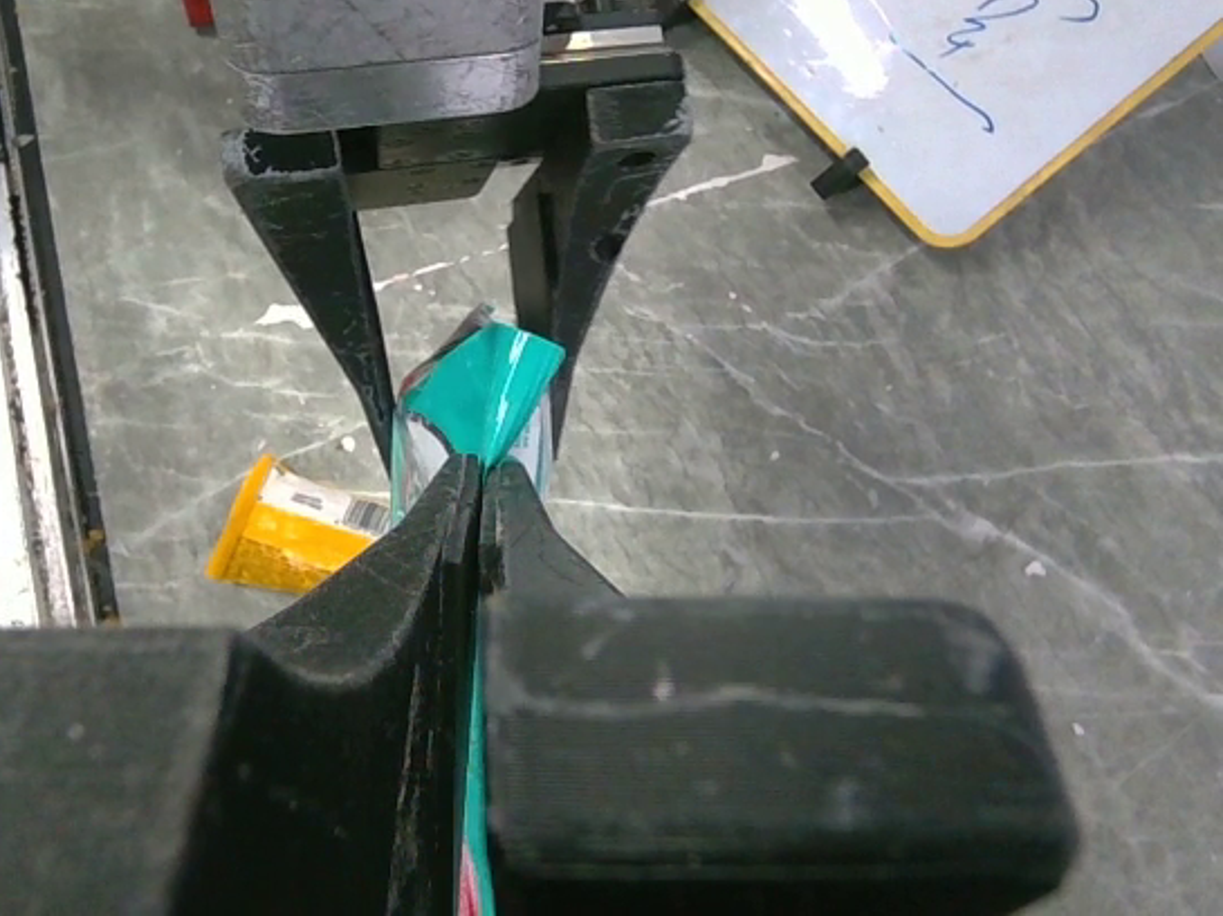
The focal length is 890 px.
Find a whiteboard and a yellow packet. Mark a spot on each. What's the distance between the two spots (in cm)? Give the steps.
Whiteboard: at (961, 5), depth ~ 46.6 cm
Yellow packet: at (292, 533), depth ~ 43.5 cm
Offset in the image plane ~ 44.3 cm
Depth offset = 46.6 - 43.5 = 3.1 cm
Distance = sqrt(offset in the image plane**2 + depth offset**2) = sqrt(44.3**2 + 3.1**2) = 44.4 cm
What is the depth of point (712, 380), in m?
0.481
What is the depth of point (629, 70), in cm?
16.9
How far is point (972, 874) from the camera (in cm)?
2.9
